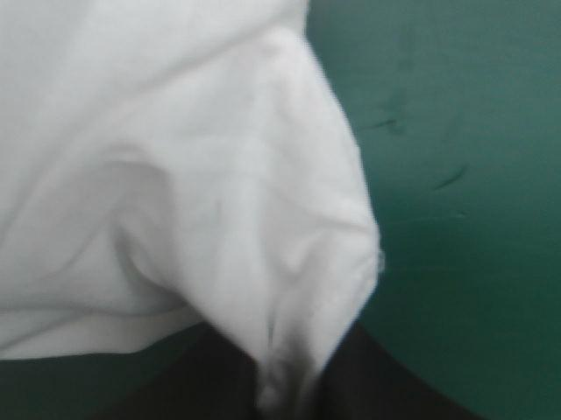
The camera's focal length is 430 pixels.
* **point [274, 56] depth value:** 10.3 centimetres.
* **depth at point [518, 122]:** 10.3 centimetres.
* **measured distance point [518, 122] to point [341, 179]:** 4.3 centimetres.
